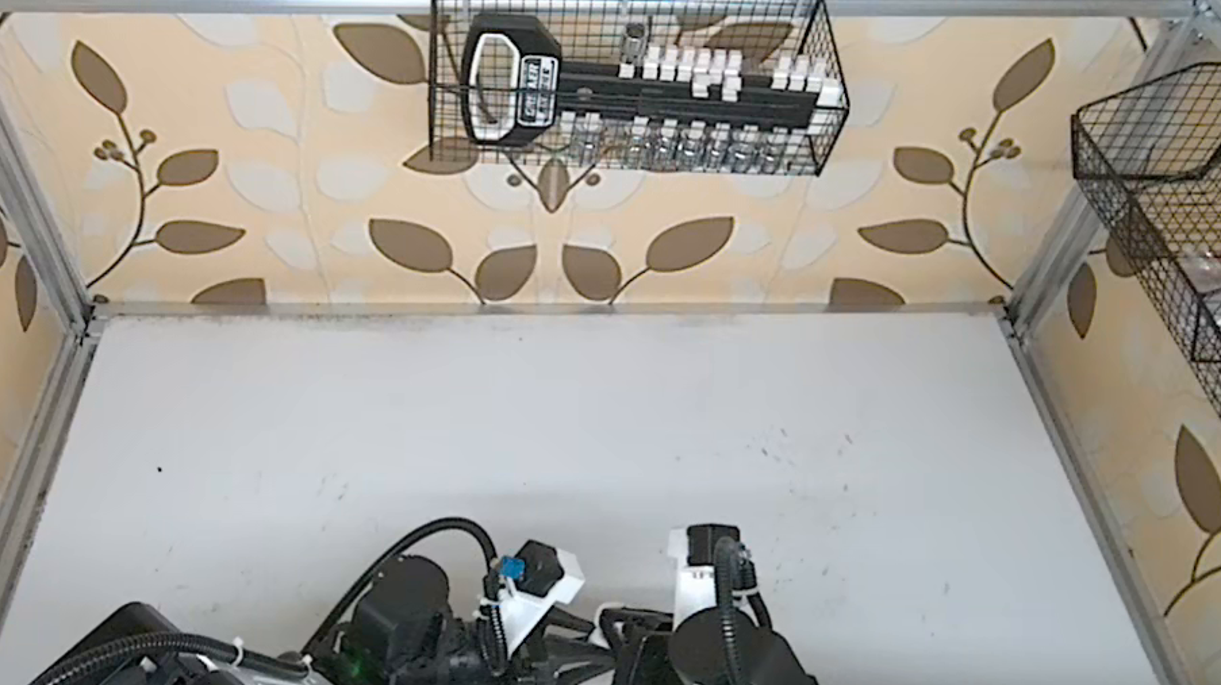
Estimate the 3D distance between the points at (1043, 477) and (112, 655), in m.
0.987
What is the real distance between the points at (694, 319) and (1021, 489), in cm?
40.6
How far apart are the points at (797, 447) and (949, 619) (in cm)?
23.4
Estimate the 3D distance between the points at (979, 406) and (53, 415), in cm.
108.1
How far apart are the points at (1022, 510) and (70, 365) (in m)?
1.112
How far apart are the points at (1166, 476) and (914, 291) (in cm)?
35.2
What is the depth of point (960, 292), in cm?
124.1
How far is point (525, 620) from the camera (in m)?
0.749
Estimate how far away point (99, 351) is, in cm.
120.0
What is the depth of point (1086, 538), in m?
1.025
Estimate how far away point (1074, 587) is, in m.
0.987
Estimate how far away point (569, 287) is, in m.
1.247
